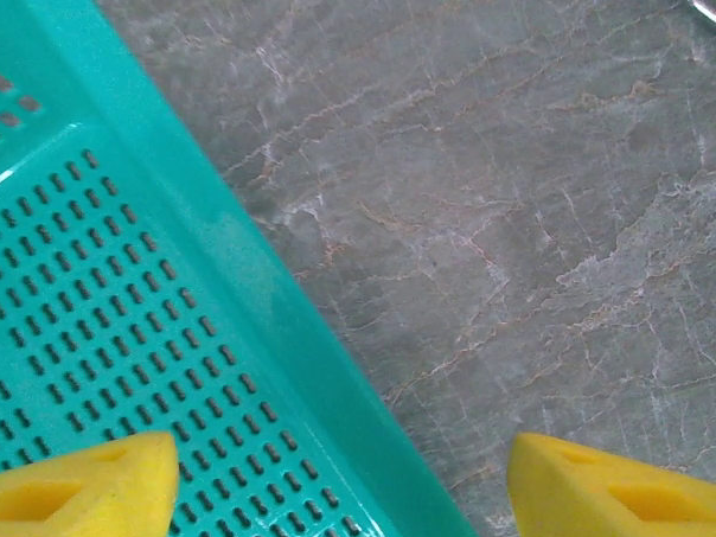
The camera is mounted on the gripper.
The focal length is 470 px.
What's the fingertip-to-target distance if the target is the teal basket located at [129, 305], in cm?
Distance from the claw tips to the teal basket is estimated at 14.6cm.
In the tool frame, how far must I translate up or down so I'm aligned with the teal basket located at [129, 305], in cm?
The gripper's vertical error to the teal basket located at [129, 305], expressed in its own frame, is 2.6cm down.
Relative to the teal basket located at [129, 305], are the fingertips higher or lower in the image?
In the image, the fingertips appear lower than the teal basket located at [129, 305].
